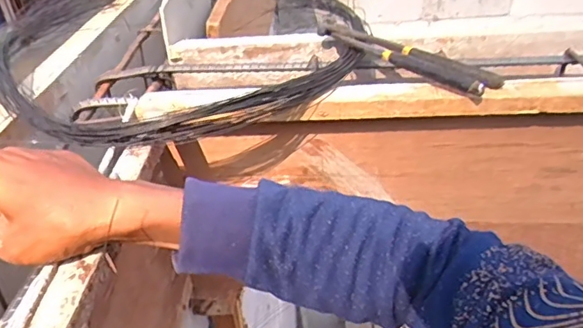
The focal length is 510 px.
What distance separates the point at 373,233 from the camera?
0.337 metres

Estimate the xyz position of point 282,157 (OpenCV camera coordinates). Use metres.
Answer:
(-0.010, -0.007, 0.569)

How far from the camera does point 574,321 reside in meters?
0.266

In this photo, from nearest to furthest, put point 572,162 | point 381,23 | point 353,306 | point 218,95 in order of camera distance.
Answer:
point 353,306
point 218,95
point 572,162
point 381,23

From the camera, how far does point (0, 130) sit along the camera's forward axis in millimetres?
472

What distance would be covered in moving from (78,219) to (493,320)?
257 mm

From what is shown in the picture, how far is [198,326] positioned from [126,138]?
395 mm

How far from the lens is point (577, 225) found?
615mm

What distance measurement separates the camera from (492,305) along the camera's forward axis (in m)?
0.288

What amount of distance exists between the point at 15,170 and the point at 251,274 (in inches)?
6.62

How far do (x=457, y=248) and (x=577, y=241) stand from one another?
39.8 centimetres

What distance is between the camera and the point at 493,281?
0.294 meters

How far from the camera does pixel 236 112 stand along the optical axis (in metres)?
0.459

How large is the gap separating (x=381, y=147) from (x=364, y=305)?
0.780 feet

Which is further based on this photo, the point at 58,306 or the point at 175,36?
the point at 175,36

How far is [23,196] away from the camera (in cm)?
32.4

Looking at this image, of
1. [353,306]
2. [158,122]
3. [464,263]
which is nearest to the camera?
[464,263]

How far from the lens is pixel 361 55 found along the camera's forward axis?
1.774 ft

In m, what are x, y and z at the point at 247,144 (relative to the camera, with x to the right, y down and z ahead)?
(-0.049, -0.021, 0.561)

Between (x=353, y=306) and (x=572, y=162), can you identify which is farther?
(x=572, y=162)

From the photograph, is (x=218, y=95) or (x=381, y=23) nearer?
(x=218, y=95)

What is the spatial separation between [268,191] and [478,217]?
35.1cm

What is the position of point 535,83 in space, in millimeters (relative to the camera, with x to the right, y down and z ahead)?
(238, -78, 497)
